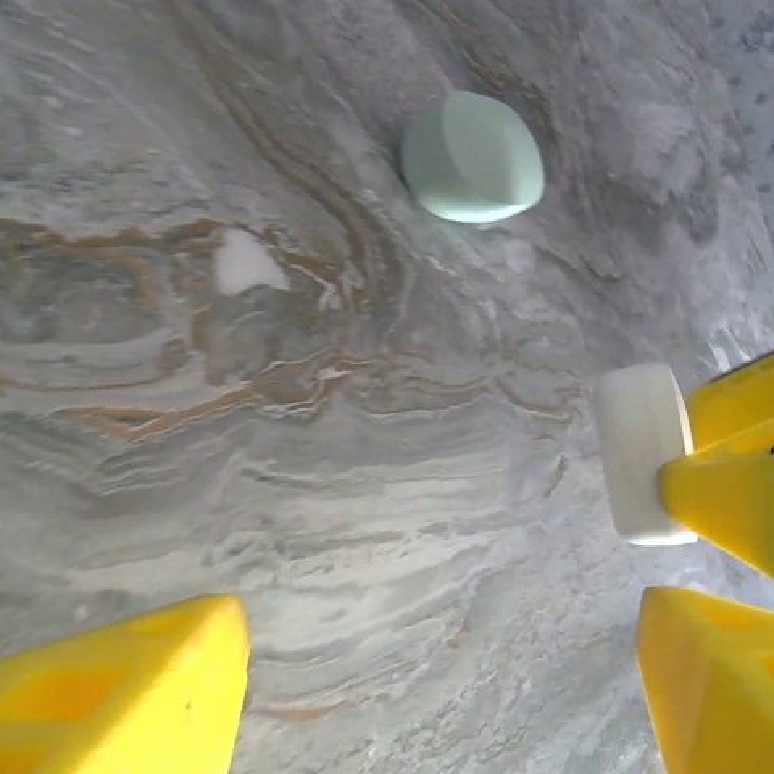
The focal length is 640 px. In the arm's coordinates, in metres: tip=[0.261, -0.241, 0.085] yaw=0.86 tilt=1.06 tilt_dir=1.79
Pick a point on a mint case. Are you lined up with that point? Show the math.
Mint case: at (471, 157)
Going straight down, the gripper lands at: (203, 615)
Gap right in the image ≈ 0.061 m
Gap up in the image ≈ 0.142 m
Image right, in the arm's axes = (cos(yaw), sin(yaw)) = (cos(0.86), sin(0.86)) = (0.652, 0.758)
Image up, in the arm's axes = (-sin(yaw), cos(yaw)) = (-0.758, 0.652)
Move = gap right × image right + gap up × image up = 0.061 × (0.652, 0.758) + 0.142 × (-0.758, 0.652) = (-0.068, 0.139) m
Goal = tip + move = (0.261, -0.241) + (-0.068, 0.139) = (0.193, -0.102) m
Length of the move = √((-0.068)² + 0.139²) = 0.155 m
Lined up (within 0.02 m)? 0.155 ≥ 0.02, so no
